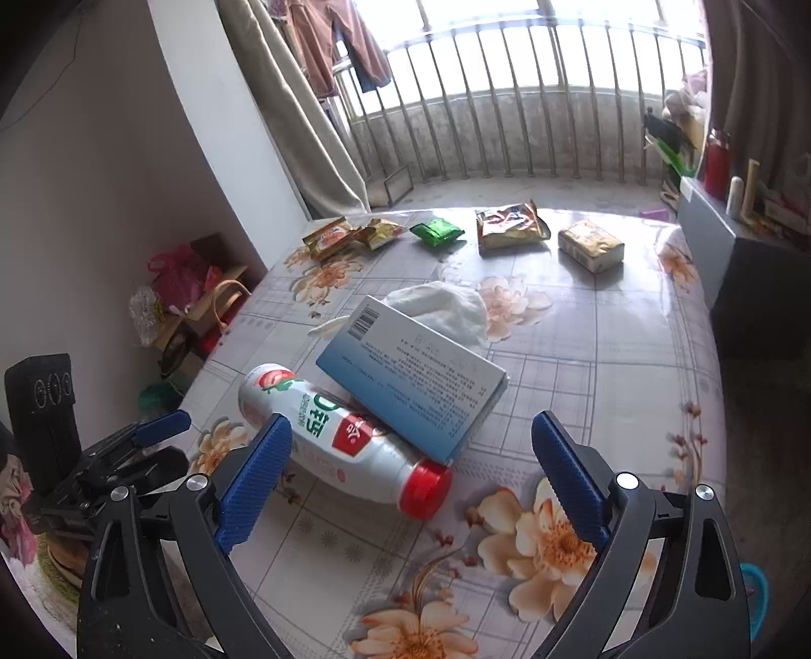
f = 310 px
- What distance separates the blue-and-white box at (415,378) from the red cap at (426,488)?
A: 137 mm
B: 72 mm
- B
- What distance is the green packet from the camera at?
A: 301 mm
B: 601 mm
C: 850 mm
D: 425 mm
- D
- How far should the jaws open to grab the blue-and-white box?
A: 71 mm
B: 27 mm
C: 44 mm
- A
